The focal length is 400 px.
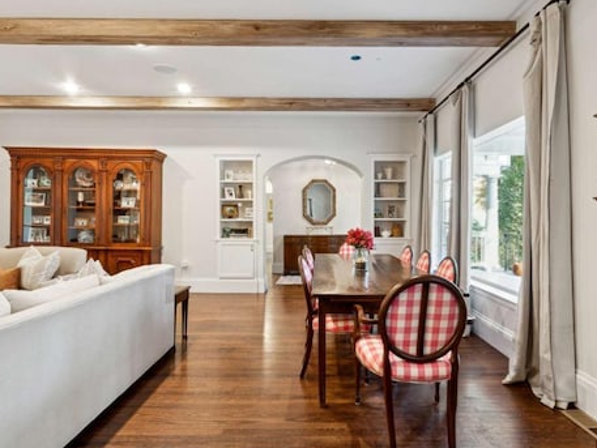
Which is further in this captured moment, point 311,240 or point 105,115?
point 311,240

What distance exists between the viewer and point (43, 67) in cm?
468

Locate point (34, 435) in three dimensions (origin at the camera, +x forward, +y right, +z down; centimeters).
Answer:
(195, -120, 96)

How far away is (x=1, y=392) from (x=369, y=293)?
191cm

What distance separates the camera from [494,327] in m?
3.79

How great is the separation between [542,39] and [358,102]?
3109mm

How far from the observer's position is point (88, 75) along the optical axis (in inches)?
192

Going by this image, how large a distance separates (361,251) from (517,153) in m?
2.00

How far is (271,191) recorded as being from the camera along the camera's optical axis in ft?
30.6

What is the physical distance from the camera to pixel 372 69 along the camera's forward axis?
447cm

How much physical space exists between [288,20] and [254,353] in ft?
9.74

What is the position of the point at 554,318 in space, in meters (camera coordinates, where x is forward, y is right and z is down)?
(2.55, 1.69, 0.62)

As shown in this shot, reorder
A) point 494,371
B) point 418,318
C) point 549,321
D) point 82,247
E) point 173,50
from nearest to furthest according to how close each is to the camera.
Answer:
point 418,318 → point 549,321 → point 494,371 → point 173,50 → point 82,247

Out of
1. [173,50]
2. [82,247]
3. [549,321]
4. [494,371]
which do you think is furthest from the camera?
[82,247]

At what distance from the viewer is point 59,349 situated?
2.15m

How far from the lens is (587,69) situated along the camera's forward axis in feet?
7.70

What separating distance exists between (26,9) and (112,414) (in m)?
3.20

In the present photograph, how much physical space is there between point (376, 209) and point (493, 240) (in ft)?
8.55

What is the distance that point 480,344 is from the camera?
392 cm

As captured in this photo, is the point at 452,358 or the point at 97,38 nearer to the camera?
the point at 452,358

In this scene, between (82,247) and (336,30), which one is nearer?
(336,30)

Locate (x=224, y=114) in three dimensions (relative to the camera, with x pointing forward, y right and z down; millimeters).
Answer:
(6546, -1213, -1821)

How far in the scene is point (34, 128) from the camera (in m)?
6.79
